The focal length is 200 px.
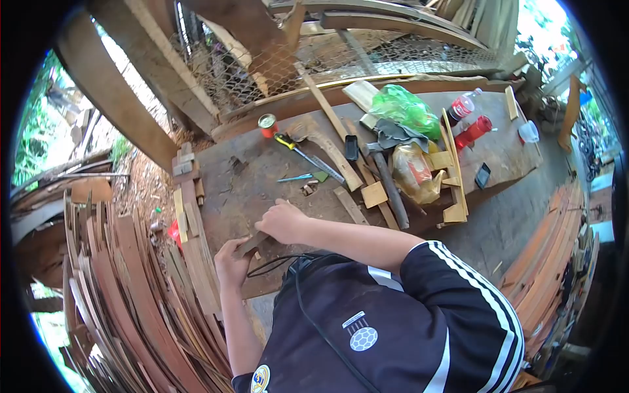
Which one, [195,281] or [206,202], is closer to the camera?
[195,281]

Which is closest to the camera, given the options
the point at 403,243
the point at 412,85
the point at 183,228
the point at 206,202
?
the point at 403,243

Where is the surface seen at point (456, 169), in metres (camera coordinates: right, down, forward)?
(0.628, -0.152, 0.753)

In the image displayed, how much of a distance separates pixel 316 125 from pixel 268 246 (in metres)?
0.52

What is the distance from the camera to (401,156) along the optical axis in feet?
2.34

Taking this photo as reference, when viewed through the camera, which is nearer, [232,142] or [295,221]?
[295,221]

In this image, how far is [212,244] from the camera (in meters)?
0.76

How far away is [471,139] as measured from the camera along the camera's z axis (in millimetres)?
739

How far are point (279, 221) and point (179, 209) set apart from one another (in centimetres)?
58.9

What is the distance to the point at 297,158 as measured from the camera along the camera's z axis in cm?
80.1

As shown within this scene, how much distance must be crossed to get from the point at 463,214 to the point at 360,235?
636 mm

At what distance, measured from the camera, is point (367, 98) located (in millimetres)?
844

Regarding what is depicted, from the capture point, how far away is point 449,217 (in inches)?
27.78

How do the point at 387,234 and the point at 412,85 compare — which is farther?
the point at 412,85

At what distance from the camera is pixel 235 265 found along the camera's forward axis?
423 millimetres

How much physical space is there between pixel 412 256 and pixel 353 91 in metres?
0.82

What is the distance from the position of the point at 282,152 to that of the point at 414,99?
67.2 centimetres

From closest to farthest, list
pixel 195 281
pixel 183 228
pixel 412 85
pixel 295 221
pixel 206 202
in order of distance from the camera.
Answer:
1. pixel 295 221
2. pixel 195 281
3. pixel 183 228
4. pixel 206 202
5. pixel 412 85

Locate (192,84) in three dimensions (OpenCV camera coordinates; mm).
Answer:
(-584, -547, 677)

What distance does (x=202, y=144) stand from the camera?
1.37m

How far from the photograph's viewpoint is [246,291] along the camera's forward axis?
72.3 cm

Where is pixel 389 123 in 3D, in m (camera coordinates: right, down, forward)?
(0.300, -0.336, 0.770)

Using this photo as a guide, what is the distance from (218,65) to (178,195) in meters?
0.99
